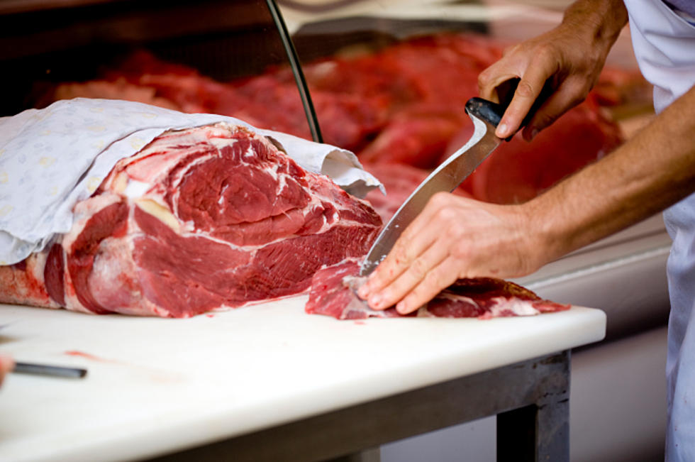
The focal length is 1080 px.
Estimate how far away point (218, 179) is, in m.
1.11
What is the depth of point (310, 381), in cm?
87.9
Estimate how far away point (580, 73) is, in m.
1.28
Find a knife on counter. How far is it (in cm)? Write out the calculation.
Pixel: (449, 169)
Edges: (359, 275), (544, 87)
Size in pixels = sqrt((544 - 359)^2 + (275 - 87)^2) = 264 px
Physical size: about 27.0 cm
Distance = focal length * physical size / size in pixels = 1080 * 27.0 / 264 = 110.5 cm
